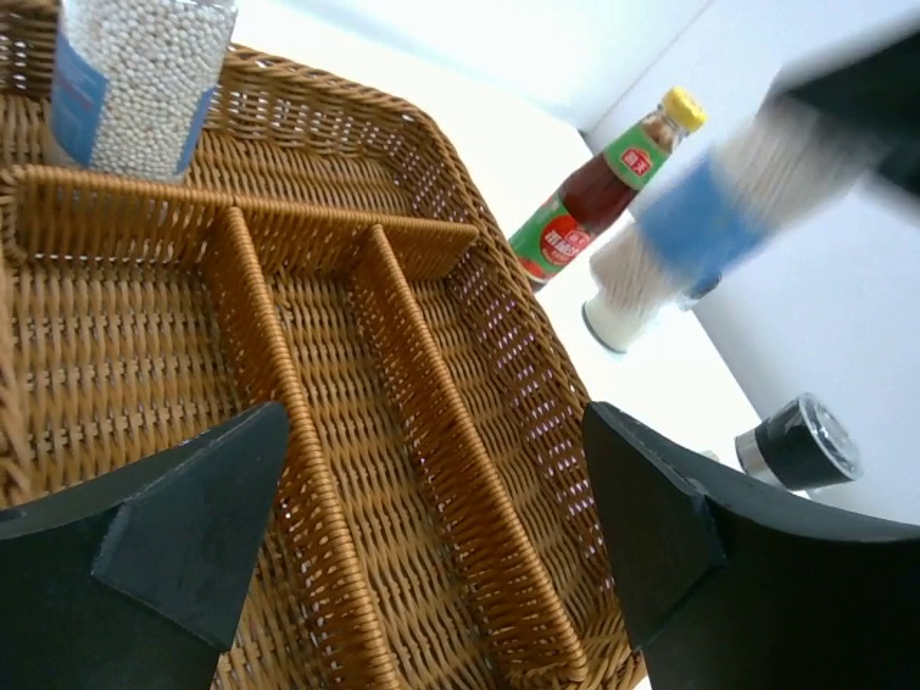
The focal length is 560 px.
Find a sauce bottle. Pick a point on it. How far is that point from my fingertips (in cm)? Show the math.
Where the fingertips would meet: pixel (431, 415), depth ≈ 14.9 cm
Sauce bottle: pixel (592, 197), depth ≈ 41.9 cm
Ahead = object depth − fingertip depth = 41.9 − 14.9 = 27.0 cm
Right of the fingertips ≈ 11.2 cm
Down from the fingertips ≈ -13.3 cm
Total distance = √(ahead² + right² + down²) = √(27.0² + 11.2² + (-13.3)²) = 32.1 cm
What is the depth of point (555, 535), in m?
0.341
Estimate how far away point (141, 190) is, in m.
0.239
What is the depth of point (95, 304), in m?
0.255
